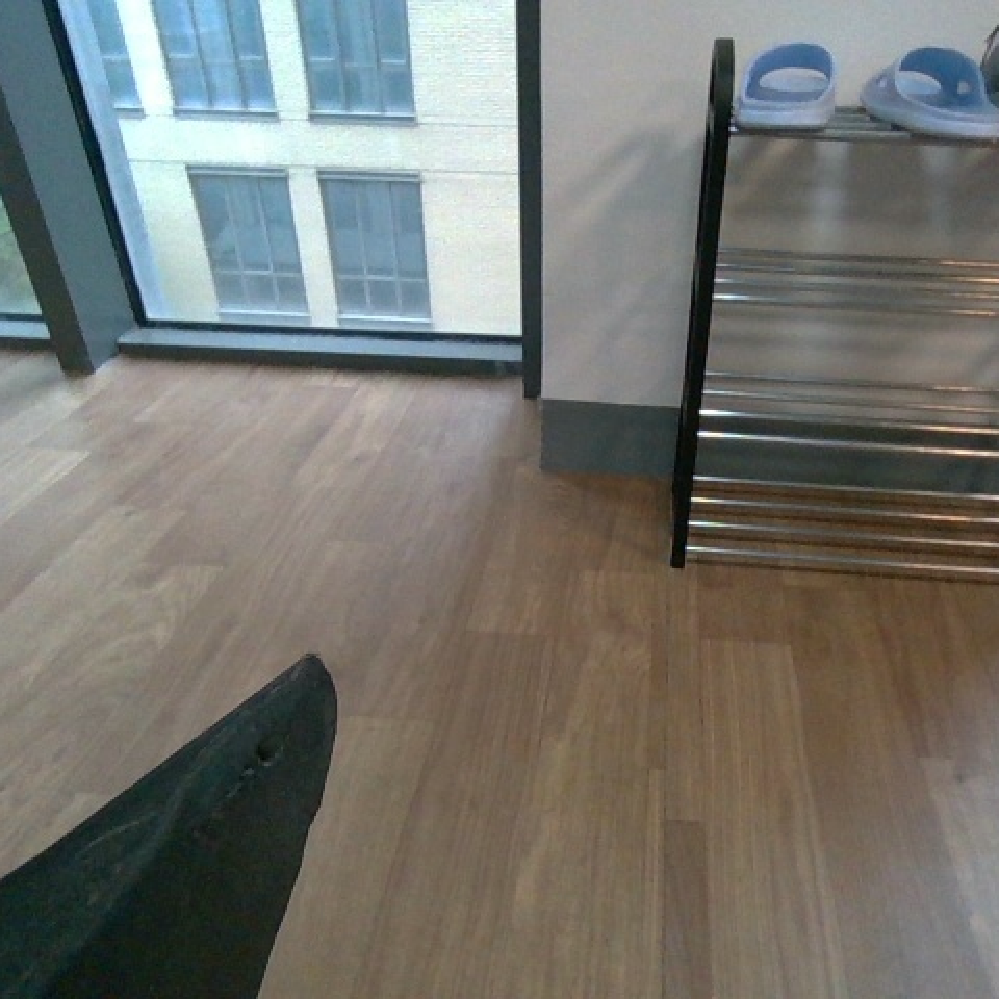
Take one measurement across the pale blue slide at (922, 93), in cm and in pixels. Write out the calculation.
Physical size ~ 11.3 cm
Opposite edges: (862, 93), (985, 93)
Apparent size = 985 - 862 = 123 px
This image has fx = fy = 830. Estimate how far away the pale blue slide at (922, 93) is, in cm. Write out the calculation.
Distance = focal length * physical size / apparent size = 830 * 11.3 / 123 = 76.3 cm
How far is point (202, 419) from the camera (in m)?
1.33
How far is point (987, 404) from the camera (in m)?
1.16
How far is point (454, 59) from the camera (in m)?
1.44
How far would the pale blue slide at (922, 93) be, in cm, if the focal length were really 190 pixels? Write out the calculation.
Distance = focal length * physical size / apparent size = 190 * 11.3 / 123 = 17.5 cm
